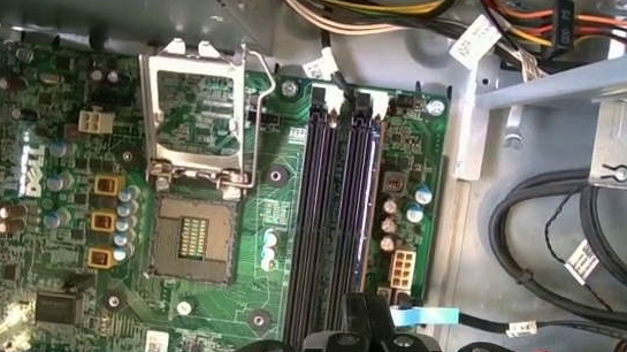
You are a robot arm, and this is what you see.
**Is the open CPU socket's width under 6 cm?**
Yes.

**Checking: how far is the open CPU socket from my camera right now (cm)?**
22.7 cm.

**Find the distance between the open CPU socket at (196, 230) and the ram at (364, 230). Measure in cm.**
8.7 cm.

